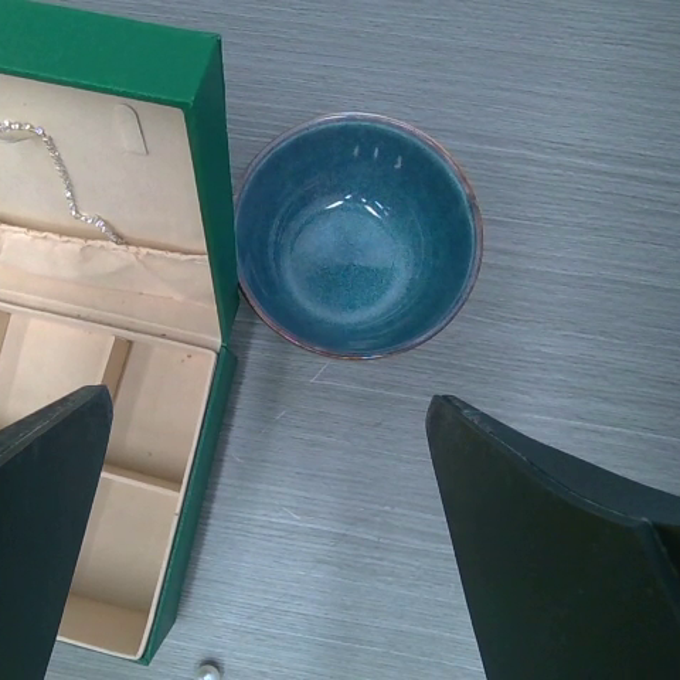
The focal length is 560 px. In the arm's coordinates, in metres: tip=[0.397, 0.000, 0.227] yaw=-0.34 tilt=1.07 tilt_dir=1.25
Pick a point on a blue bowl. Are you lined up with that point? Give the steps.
Blue bowl: pixel (360, 218)
Spot straight below the gripper: (280, 430)
Error right in the picture: about 0.051 m
Error up in the picture: about 0.135 m
Picture right, in the arm's axes = (cos(yaw), sin(yaw)) = (cos(-0.34), sin(-0.34)) = (0.943, -0.333)
Picture up, in the arm's axes = (-sin(yaw), cos(yaw)) = (0.333, 0.943)
Move = error right * picture right + error up * picture up = 0.051 * (0.943, -0.333) + 0.135 * (0.333, 0.943) = (0.093, 0.110) m
Target = tip + move = (0.397, 0.000) + (0.093, 0.110) = (0.490, 0.110) m
Distance to move = sqrt(0.093^2 + 0.110^2) = 0.144 m
Lined up (within 0.02 m)? 0.144 >= 0.02, so no
